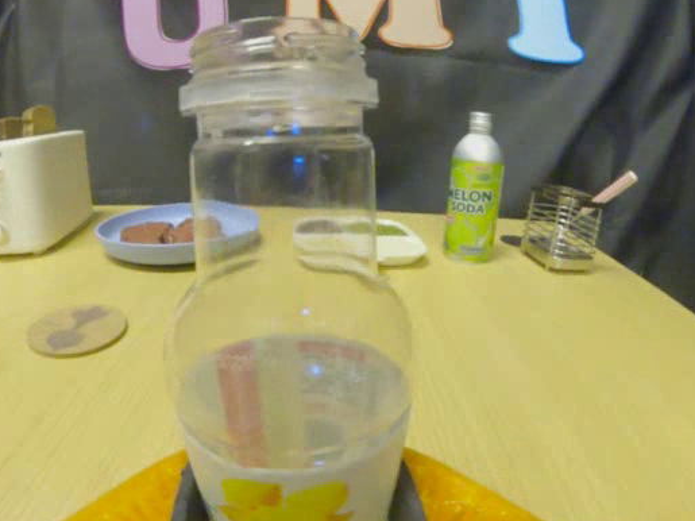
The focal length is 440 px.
Determine the distance from the surface at (624, 421) to the surface at (184, 512).
a: 457 mm
b: 272 mm
Answer: b
If I drew a straight line from the surface at (436, 296) to the surface at (4, 143), how long would it be?
a: 890 mm
b: 1432 mm
c: 2304 mm
d: 553 mm
Answer: d
I want to know how far the surface at (228, 262) is from the surface at (473, 69).
a: 394 mm
b: 850 mm
c: 579 mm
Answer: b
Let me know the depth of the surface at (184, 512).
a: 93 mm
b: 45 mm
Answer: a
